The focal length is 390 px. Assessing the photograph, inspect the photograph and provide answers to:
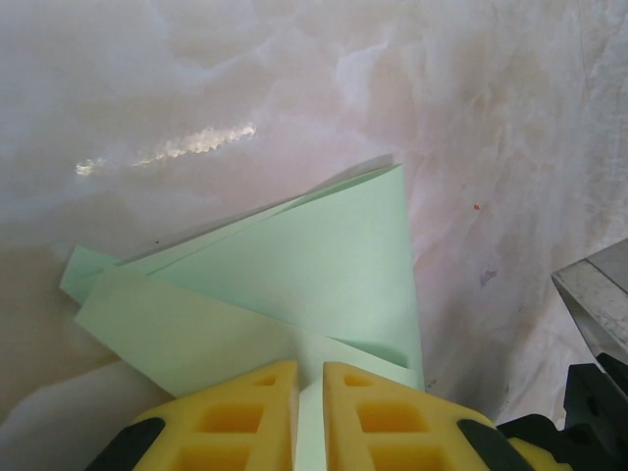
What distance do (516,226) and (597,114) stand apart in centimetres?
11.7

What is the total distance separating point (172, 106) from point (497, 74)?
0.127 metres

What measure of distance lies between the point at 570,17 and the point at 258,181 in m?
0.190

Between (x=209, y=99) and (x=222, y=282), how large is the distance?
0.035m

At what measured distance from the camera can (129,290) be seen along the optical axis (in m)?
0.067

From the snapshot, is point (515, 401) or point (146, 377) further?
point (515, 401)

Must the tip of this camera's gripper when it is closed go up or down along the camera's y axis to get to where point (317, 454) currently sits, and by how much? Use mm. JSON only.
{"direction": "down", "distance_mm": 24}

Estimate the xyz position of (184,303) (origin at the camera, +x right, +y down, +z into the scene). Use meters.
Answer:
(-0.023, 0.012, 0.073)

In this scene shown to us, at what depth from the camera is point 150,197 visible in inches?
2.67

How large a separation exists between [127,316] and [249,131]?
0.139 feet

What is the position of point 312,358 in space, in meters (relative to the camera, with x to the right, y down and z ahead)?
(0.001, 0.030, 0.097)

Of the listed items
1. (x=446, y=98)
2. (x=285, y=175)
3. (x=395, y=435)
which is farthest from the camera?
(x=446, y=98)

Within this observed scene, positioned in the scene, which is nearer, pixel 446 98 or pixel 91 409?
pixel 91 409

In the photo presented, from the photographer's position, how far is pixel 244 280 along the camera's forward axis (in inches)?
3.22

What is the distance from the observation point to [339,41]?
0.091 m

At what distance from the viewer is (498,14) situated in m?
0.137

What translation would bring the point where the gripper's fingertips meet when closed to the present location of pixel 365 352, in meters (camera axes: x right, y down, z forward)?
(0.016, -0.002, 0.017)

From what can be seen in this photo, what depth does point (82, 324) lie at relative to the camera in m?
0.063

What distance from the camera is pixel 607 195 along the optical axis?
262 millimetres

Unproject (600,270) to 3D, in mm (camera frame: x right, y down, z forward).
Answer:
(74, 8, 97)

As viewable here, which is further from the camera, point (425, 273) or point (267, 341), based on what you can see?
point (425, 273)

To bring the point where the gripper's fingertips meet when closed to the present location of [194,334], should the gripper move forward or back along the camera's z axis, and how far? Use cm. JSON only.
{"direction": "back", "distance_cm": 1.8}

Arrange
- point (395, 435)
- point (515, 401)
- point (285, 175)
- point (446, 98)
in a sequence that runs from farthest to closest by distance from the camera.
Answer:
point (515, 401), point (446, 98), point (285, 175), point (395, 435)

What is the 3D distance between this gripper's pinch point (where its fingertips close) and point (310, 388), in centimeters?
0.6

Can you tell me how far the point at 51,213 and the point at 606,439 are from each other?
6.12 inches

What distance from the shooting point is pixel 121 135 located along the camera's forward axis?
2.50 inches

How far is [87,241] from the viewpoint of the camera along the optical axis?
0.205 feet
